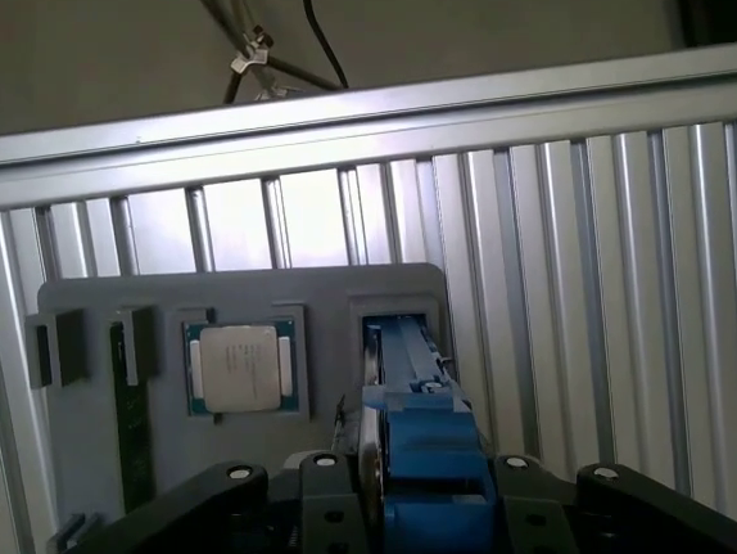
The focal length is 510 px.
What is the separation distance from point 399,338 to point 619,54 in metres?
1.078

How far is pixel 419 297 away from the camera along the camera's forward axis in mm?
246

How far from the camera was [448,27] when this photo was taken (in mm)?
1020

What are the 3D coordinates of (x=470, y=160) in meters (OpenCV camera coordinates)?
(0.052, -0.060, 0.260)

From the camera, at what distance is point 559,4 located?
102.4 centimetres

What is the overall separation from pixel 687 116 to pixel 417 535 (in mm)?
261

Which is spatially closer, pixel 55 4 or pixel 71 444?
pixel 71 444

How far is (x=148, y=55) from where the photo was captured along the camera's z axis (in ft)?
3.327

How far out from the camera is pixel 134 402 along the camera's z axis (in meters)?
0.243

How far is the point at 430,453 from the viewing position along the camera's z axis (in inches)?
4.25

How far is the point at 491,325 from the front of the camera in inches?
10.38

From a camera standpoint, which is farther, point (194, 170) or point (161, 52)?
point (161, 52)

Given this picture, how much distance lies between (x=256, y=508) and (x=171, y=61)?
1.098 metres

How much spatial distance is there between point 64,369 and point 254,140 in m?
0.143

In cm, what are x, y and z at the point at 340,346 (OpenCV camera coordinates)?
(-1.4, 3.5, 25.6)

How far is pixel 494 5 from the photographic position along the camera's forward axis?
102.1 cm

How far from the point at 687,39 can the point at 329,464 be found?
1232 millimetres

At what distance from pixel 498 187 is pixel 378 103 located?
0.075 m

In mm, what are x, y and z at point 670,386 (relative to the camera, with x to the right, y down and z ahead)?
(159, 58, 267)

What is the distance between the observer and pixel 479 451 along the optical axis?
109 millimetres
